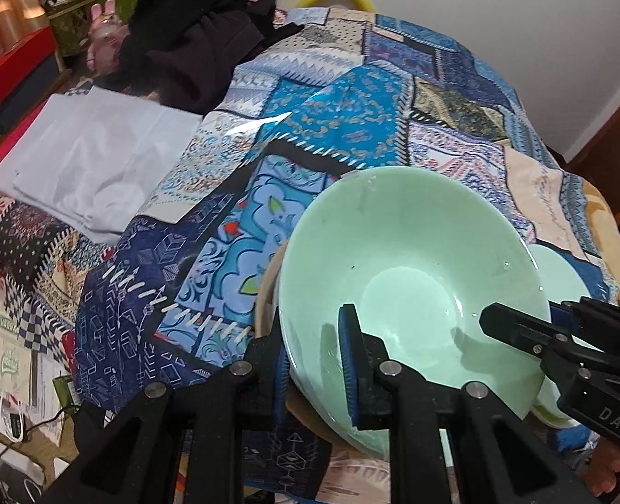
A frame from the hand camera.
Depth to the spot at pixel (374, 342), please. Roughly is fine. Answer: Maybe 9 cm.
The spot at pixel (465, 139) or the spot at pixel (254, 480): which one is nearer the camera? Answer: Going with the spot at pixel (254, 480).
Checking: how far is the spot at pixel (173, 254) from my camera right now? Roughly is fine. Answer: Approximately 20 cm.
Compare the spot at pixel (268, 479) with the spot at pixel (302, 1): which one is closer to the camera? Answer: The spot at pixel (268, 479) is in front.
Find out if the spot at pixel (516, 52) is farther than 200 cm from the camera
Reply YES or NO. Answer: NO
